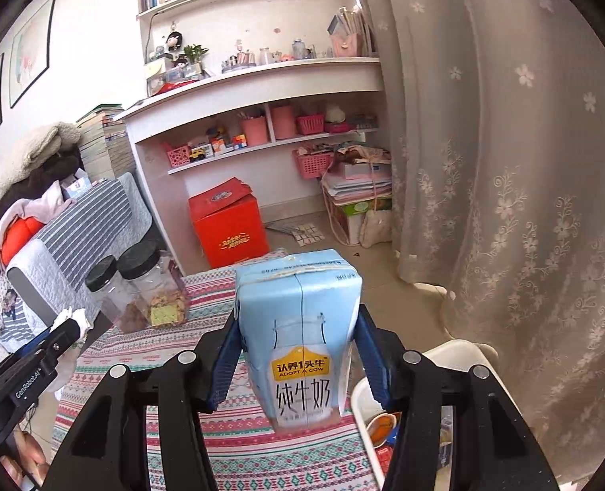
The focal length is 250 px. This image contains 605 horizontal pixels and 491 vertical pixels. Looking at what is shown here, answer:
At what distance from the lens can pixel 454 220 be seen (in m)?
0.57

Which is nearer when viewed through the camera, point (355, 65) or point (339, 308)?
point (339, 308)

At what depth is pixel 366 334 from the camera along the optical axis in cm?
9.5

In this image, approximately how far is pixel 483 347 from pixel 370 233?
0.60 meters

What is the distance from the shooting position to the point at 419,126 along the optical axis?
1.693 ft

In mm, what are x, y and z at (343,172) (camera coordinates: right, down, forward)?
(153, -272, 883)

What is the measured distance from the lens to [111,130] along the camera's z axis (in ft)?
2.38

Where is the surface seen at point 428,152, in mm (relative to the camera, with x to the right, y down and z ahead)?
(319, -236, 529)

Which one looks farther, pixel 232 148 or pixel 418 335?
pixel 232 148

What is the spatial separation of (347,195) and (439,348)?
662mm

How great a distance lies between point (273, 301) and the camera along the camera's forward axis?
0.301 feet

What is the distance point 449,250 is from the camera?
625 mm

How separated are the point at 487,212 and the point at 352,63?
601 millimetres

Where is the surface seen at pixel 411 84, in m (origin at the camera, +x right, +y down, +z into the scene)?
(0.270, -0.400, 0.467)

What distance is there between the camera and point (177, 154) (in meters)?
0.92

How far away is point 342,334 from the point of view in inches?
3.97

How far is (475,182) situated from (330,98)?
75.5 centimetres

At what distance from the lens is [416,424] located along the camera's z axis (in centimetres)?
4.7

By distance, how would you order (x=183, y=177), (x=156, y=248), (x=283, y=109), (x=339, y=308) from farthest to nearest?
(x=183, y=177) > (x=283, y=109) > (x=156, y=248) > (x=339, y=308)

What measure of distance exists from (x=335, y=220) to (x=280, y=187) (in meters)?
0.34

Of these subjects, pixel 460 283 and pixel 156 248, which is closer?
pixel 156 248

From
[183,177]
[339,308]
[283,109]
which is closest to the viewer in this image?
[339,308]

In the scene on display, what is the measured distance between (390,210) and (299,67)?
1.995ft
